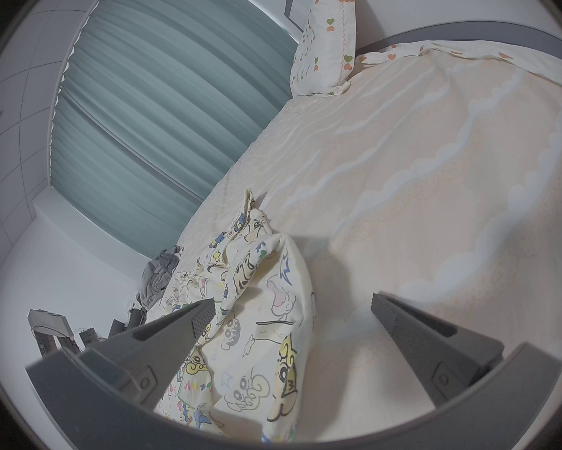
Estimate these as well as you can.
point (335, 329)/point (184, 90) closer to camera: point (335, 329)
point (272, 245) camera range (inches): 5.2
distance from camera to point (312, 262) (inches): 5.4
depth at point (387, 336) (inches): 2.7
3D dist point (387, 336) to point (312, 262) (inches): 3.1
